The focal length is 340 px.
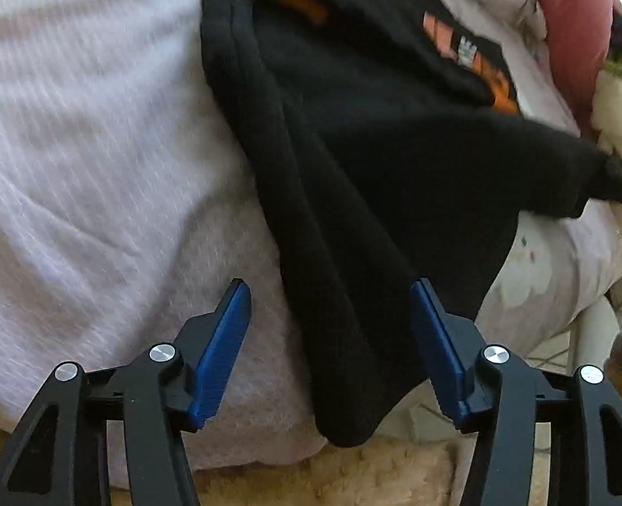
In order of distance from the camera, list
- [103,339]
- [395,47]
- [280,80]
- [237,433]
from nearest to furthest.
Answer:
[103,339] → [237,433] → [280,80] → [395,47]

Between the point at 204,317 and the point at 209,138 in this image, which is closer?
the point at 204,317

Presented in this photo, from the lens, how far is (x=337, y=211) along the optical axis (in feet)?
0.447

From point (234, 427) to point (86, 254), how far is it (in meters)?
0.082

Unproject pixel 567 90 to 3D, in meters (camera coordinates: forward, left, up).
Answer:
(0.560, -0.590, 0.351)

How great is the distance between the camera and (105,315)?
0.099 metres

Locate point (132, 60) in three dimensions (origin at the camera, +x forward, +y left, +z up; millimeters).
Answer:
(126, 85, 85)

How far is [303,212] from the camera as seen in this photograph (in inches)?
4.96

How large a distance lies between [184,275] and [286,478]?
123 mm

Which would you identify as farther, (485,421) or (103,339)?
(103,339)

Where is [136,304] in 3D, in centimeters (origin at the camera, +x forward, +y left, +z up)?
(10.6, 5.9, -1.9)

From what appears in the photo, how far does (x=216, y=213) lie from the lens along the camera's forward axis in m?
0.127

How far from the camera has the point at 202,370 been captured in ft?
0.256

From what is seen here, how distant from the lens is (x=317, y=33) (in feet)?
0.653

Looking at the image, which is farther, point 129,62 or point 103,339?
point 129,62

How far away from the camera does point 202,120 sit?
0.449 ft

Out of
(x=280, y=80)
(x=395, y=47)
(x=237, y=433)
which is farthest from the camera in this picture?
(x=395, y=47)

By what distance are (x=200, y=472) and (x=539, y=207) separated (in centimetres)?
31.9

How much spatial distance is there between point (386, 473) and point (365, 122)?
0.214 metres

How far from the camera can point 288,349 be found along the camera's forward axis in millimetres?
130

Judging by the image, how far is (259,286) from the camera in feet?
0.423

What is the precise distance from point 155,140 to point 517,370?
0.144 m

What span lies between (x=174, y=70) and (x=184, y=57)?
0.040 ft
